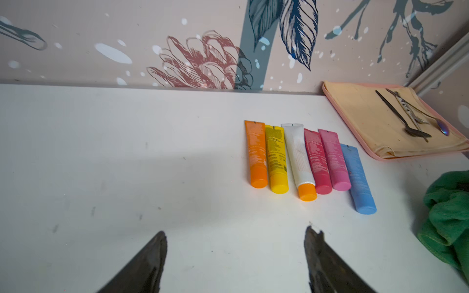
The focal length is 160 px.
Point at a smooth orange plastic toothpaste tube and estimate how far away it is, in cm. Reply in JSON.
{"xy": [254, 127], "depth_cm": 35.9}
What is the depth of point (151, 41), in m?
0.34
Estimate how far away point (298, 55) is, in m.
0.43
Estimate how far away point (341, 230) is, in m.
0.27
